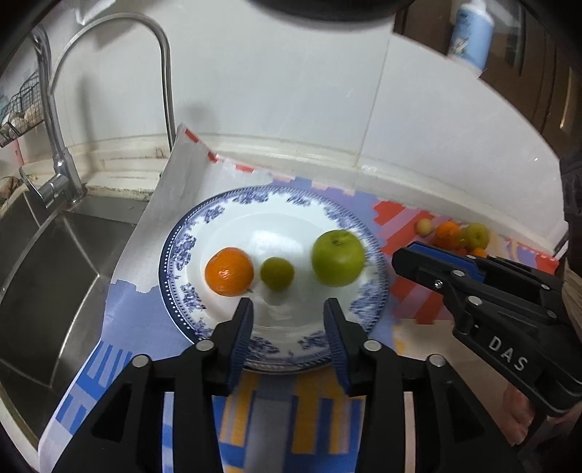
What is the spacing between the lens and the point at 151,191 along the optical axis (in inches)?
11.08

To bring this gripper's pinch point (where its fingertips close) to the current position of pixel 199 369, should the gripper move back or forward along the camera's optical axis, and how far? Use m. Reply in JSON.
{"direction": "back", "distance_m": 0.068}

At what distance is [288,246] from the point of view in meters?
0.23

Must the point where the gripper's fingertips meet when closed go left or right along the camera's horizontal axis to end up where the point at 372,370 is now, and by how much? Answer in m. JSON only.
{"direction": "right", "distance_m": 0.030}

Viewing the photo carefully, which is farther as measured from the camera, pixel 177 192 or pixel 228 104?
pixel 228 104

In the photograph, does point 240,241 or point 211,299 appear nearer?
point 211,299

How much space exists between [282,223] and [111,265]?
0.22 metres

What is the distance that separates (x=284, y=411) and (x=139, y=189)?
34.3 cm

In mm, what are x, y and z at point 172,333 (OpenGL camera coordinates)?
(-94, -70, -156)

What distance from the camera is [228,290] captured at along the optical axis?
0.16 meters

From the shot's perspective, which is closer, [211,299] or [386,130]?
[211,299]

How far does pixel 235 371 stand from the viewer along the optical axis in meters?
0.07

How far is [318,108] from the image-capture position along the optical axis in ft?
0.79

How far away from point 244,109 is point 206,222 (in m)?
0.16

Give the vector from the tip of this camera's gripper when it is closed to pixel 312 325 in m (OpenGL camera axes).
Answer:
(0.020, -0.027, -0.038)

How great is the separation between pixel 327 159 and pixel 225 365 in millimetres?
283

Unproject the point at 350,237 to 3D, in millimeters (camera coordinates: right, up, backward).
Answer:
(53, 9, -183)

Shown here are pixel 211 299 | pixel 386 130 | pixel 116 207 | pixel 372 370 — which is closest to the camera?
pixel 372 370

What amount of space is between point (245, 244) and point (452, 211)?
0.33 m

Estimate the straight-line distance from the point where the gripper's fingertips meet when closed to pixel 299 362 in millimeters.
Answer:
46

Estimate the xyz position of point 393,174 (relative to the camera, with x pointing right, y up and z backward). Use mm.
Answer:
(154, 106, -289)

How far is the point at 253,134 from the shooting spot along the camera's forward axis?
0.913 feet

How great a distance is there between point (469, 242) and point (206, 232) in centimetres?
36.3

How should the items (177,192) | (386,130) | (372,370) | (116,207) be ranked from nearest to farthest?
(372,370) → (177,192) → (386,130) → (116,207)

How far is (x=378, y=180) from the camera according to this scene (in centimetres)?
28.8

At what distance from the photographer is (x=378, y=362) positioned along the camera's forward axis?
6.5 cm

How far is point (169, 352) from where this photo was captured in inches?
5.57
